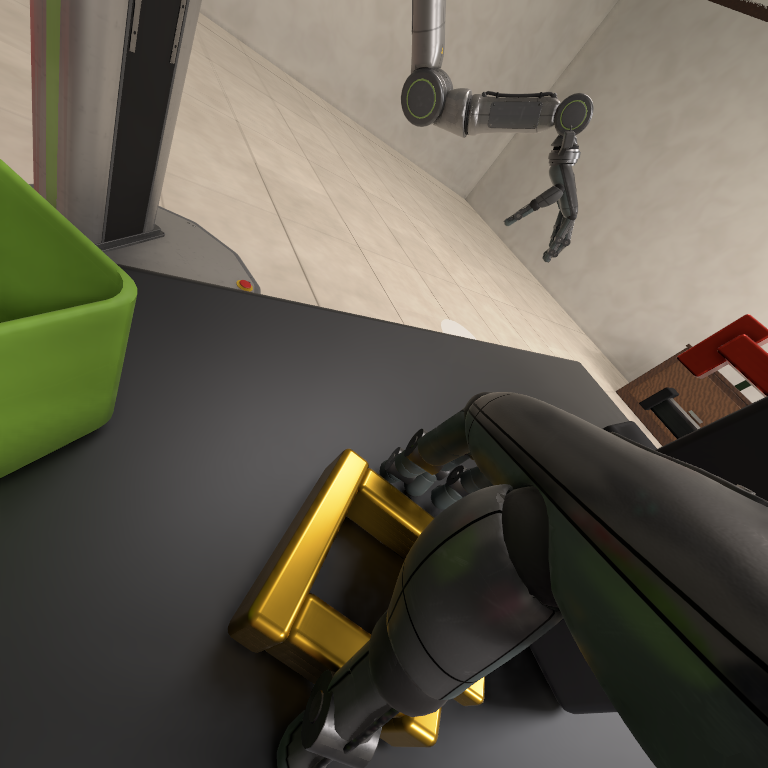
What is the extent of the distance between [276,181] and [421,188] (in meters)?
3.719

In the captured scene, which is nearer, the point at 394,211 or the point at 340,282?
the point at 340,282

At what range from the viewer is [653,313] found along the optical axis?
519.8 cm

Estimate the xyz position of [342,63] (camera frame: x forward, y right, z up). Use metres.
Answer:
(4.862, -0.590, 4.554)

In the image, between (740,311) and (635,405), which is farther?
(740,311)

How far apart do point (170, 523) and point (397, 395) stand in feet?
0.639

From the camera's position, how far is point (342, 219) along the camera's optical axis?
2536mm

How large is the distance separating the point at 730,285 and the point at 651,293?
849 mm

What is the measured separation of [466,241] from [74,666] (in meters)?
5.271

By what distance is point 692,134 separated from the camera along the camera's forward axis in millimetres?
4926

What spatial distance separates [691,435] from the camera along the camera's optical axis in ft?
0.647

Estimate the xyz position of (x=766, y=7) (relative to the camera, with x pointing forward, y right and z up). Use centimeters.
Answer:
(443.2, 495.5, 487.7)

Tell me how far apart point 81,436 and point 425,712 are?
6.38 inches

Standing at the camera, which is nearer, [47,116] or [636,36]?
[47,116]

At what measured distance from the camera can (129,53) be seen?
1.879 ft

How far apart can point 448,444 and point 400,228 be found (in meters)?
3.470

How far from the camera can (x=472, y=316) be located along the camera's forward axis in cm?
290.4

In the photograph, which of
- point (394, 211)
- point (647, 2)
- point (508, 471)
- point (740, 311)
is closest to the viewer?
point (508, 471)

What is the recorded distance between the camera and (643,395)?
4.143 metres

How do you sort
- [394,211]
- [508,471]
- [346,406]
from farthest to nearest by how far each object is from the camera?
[394,211]
[346,406]
[508,471]

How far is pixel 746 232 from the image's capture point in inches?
177.58

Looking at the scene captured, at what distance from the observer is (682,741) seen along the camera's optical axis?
45 mm

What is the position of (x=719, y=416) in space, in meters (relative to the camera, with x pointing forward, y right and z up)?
(3.662, 3.591, -0.348)
